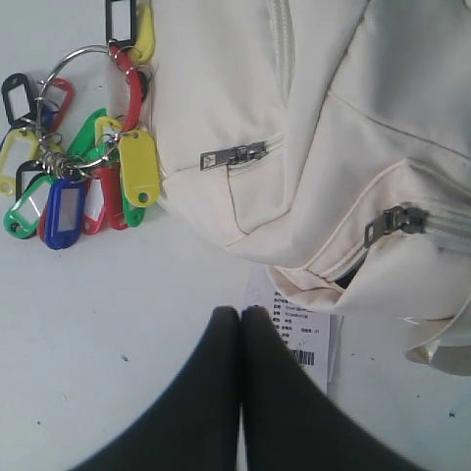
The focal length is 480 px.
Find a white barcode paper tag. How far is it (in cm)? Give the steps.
Pixel: (303, 329)
Opposite edges: (251, 271), (329, 356)
Span in pixels = √((329 − 251)² + (356 − 271)²) = 115 px
Actual span ≈ 7.4 cm
Distance = focal length × actual span / span in pixels = 480 × 7.4 / 115 = 30.9 cm
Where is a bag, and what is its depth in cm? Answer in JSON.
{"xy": [355, 144], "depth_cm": 18.1}
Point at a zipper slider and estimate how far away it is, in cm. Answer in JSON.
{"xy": [235, 156], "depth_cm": 25.1}
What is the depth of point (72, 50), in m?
0.369
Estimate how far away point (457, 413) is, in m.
0.311
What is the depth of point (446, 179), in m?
0.181
